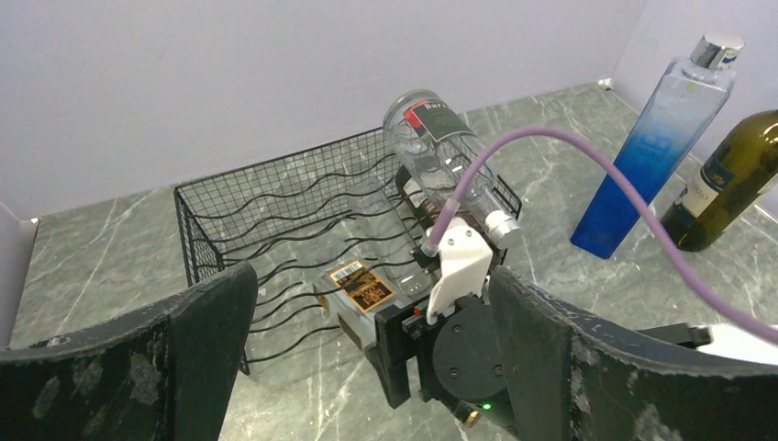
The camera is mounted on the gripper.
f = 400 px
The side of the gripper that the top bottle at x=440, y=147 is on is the right.
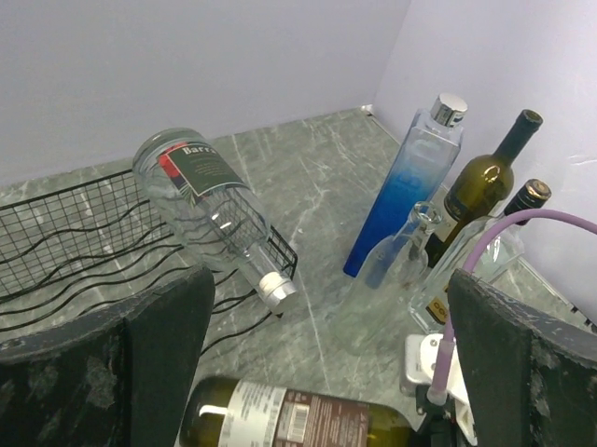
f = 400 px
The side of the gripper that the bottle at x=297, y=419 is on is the left.
